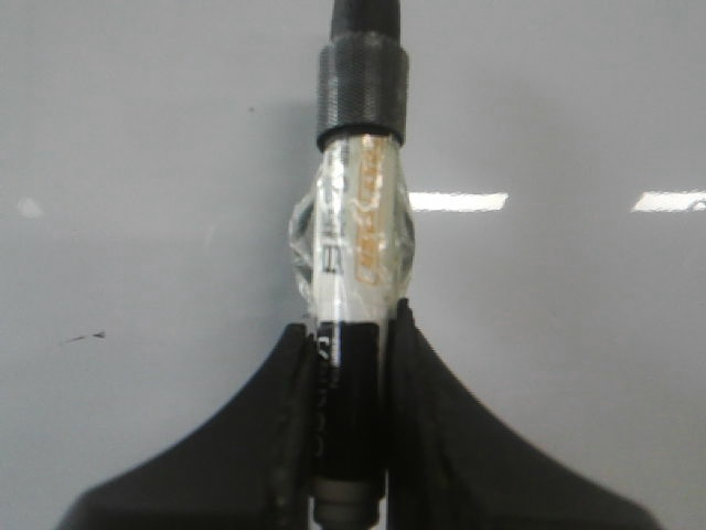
depth reading for the spot at x=368, y=228:
4in
distant one of the spot at x=415, y=431, the spot at x=588, y=449:
The spot at x=588, y=449
line length the spot at x=78, y=148 to the spot at x=415, y=431:
5in
camera range to the spot at x=78, y=148:
6in
